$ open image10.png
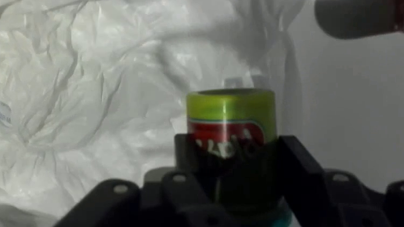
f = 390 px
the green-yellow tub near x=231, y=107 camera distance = 0.151 meters.
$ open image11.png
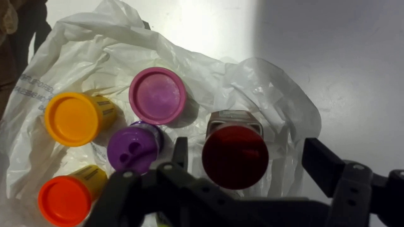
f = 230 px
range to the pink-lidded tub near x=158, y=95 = 0.204 meters.
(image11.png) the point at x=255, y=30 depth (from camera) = 0.240 meters.
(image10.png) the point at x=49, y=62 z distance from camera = 0.283 meters.
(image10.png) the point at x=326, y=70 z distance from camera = 0.290 meters.
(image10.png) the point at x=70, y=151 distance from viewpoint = 0.312 meters.
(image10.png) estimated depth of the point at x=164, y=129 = 0.305 meters.
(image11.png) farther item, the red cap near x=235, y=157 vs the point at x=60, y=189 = The point at x=60, y=189.
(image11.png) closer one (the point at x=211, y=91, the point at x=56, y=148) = The point at x=211, y=91.
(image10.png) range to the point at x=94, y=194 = 0.114 meters.
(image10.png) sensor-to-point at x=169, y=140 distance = 0.309 meters.
